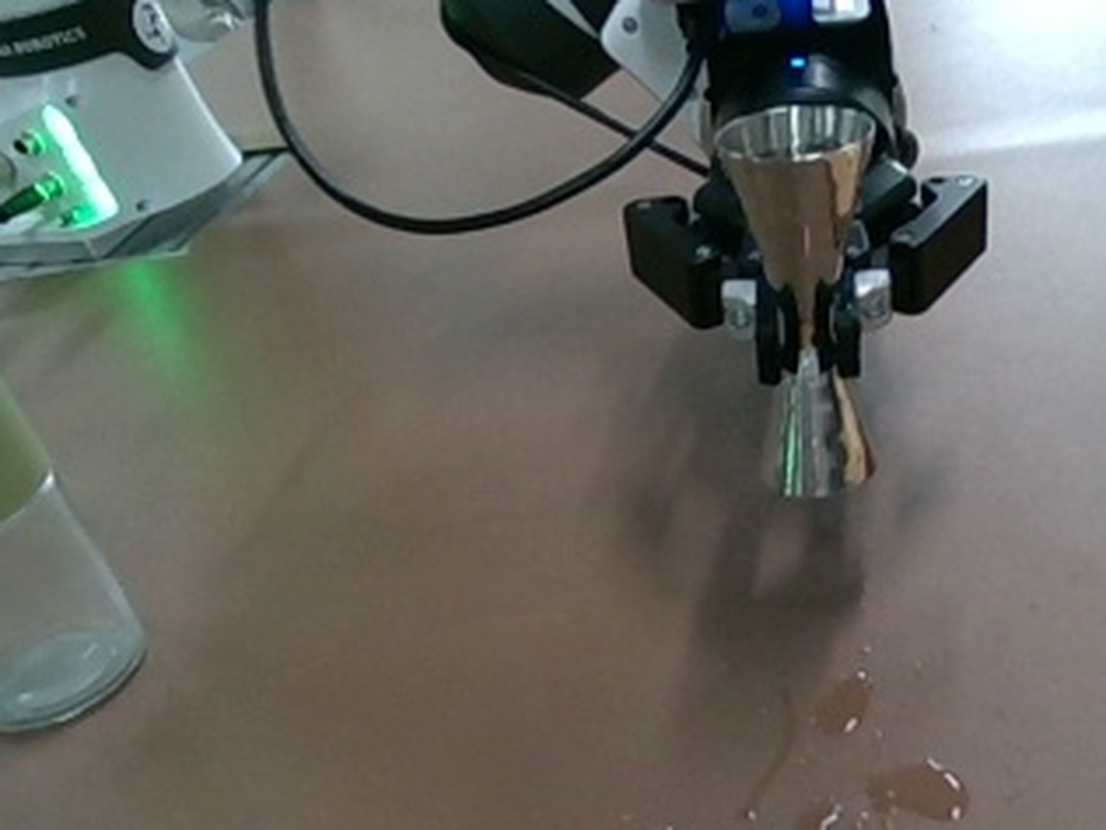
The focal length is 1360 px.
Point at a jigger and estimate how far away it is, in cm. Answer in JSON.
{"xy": [796, 162], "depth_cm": 40.7}
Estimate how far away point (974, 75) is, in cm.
89.3
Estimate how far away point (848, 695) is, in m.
0.445
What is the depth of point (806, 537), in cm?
51.8
